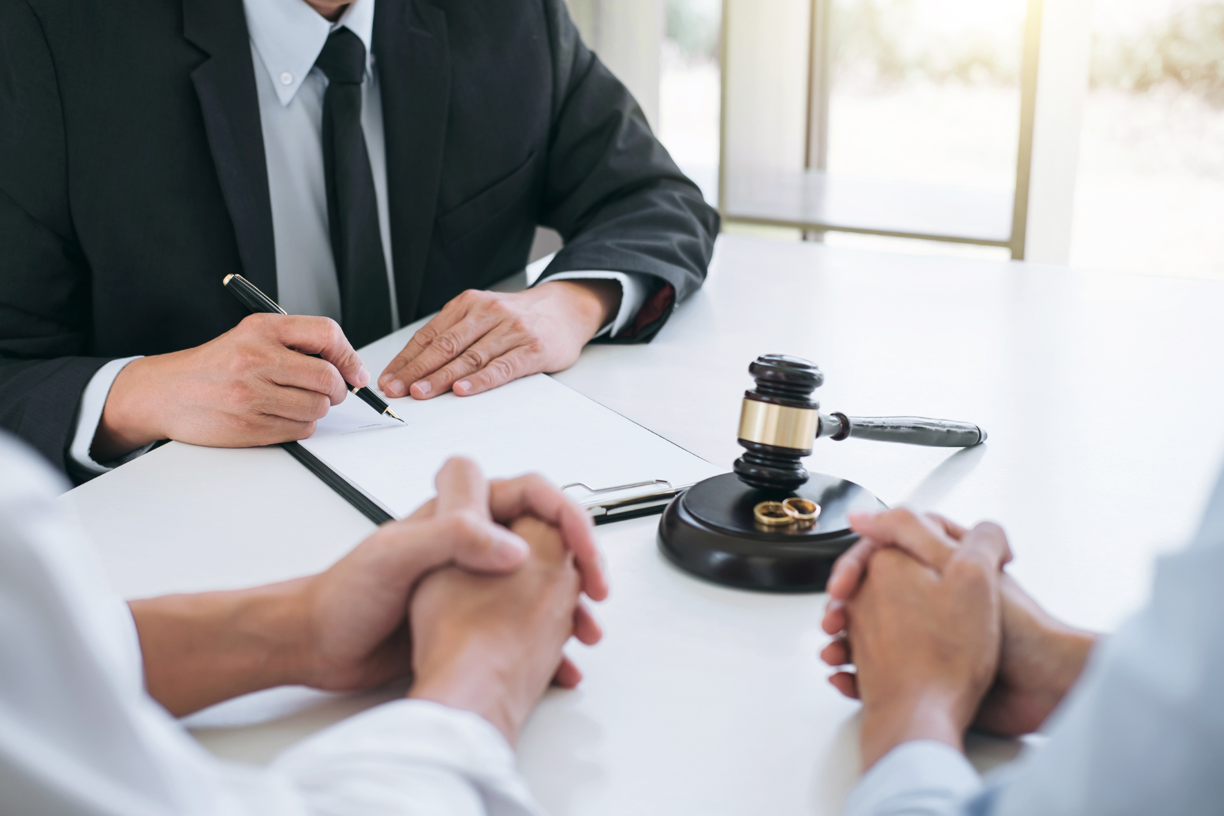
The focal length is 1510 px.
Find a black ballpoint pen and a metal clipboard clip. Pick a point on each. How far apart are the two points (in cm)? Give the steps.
Black ballpoint pen: pixel (273, 307), depth ~ 88.3 cm
Metal clipboard clip: pixel (629, 501), depth ~ 73.4 cm
Difference in the image plane ~ 23.2 cm
Depth difference = 88.3 - 73.4 = 14.9 cm
Straight-line distance = sqrt(difference in the image plane**2 + depth difference**2) = sqrt(23.2**2 + 14.9**2) = 27.6 cm
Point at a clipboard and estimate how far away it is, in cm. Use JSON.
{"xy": [502, 451], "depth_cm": 78.8}
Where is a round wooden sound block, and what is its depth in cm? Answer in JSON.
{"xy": [754, 546], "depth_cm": 66.9}
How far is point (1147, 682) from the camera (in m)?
0.45
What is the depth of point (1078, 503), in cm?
74.3
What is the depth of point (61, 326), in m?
0.97
